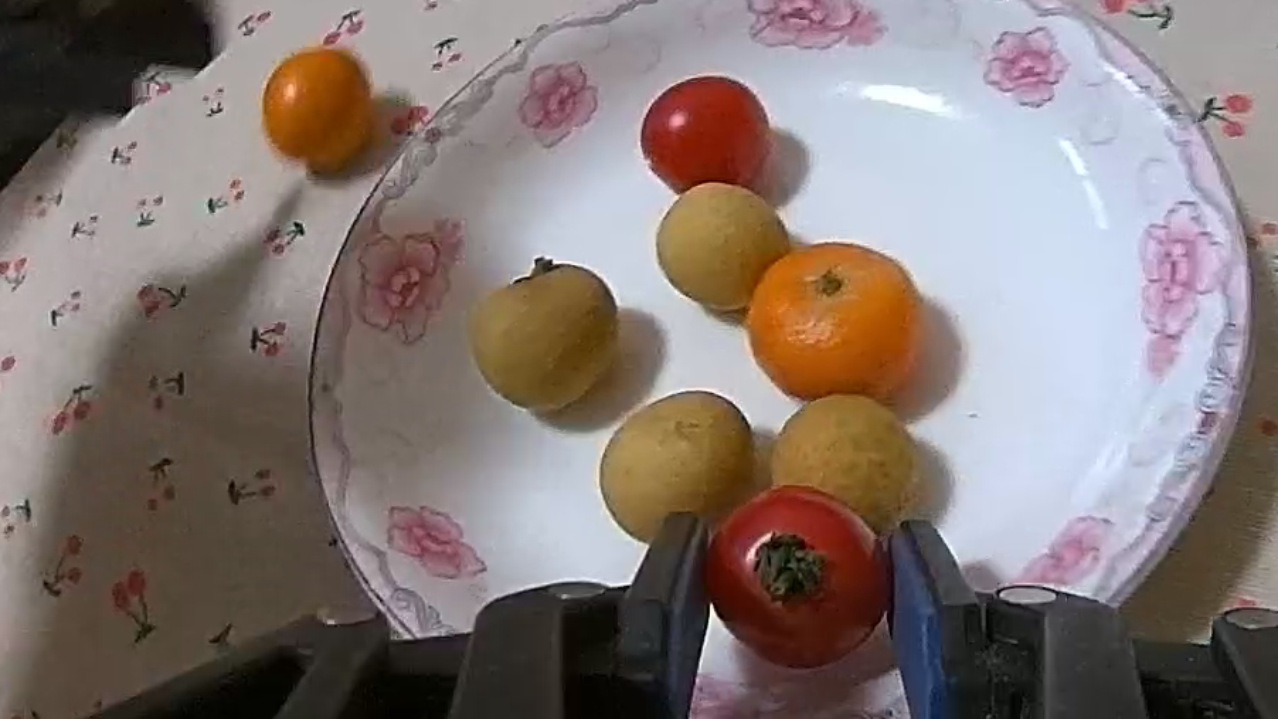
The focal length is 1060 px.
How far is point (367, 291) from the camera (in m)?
0.218
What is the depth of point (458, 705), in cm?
7.5
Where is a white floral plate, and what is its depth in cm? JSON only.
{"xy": [959, 122], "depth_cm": 24.1}
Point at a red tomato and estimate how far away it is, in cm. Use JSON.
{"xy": [794, 569], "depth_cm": 13.4}
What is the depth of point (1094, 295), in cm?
20.7
